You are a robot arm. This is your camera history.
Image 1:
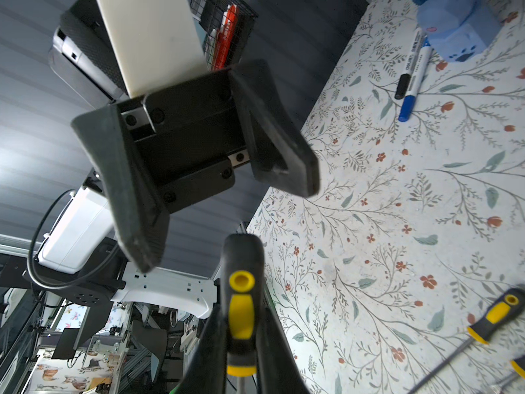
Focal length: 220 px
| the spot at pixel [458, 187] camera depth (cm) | 30.5 |
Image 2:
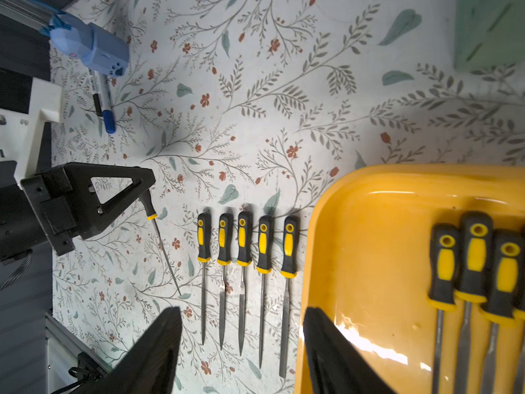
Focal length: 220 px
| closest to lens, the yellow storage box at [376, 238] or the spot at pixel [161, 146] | yellow storage box at [376, 238] |
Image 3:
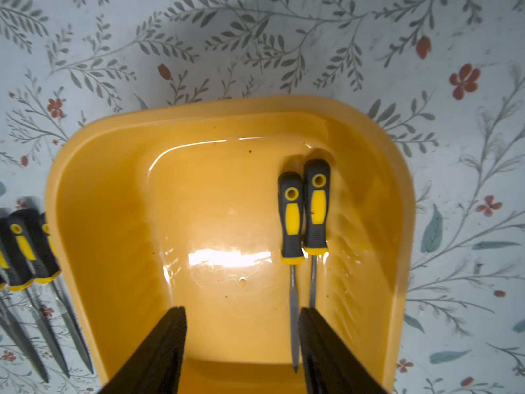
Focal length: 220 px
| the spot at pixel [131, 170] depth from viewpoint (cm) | 14.1 |
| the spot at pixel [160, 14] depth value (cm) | 13.0 |
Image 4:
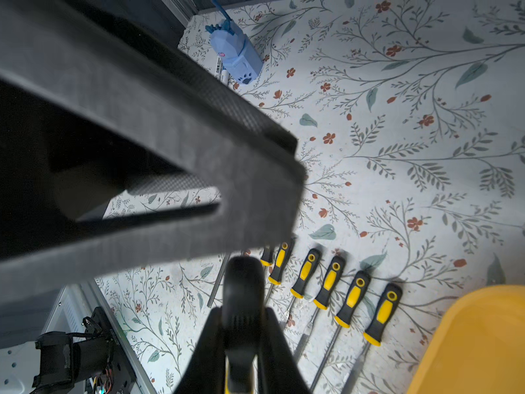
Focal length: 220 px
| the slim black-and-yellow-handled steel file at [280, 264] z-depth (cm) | 30.2 |
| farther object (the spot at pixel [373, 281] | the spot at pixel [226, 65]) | spot at pixel [226, 65] |
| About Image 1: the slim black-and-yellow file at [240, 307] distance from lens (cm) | 7.7 |
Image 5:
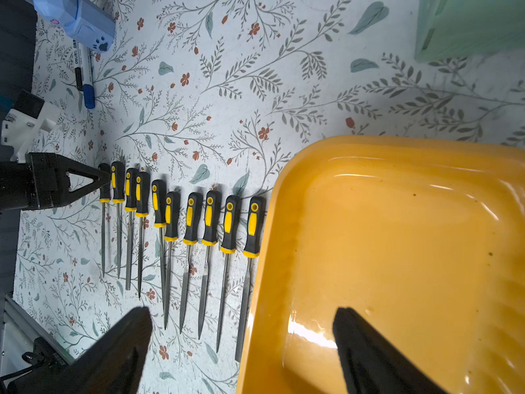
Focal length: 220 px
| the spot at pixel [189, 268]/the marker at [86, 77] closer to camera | spot at pixel [189, 268] |
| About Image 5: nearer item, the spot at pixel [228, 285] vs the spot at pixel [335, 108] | spot at pixel [335, 108] |
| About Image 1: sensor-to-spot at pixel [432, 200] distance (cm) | 32.5 |
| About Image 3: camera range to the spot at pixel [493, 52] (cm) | 13.6 |
